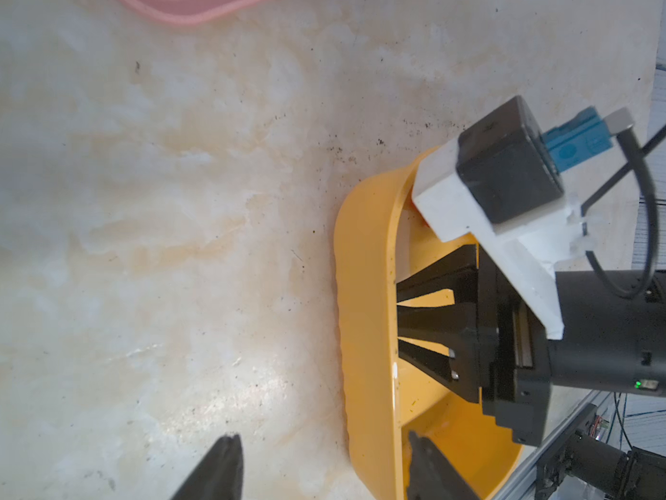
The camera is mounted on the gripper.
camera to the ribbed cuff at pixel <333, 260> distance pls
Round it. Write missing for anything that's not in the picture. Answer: missing
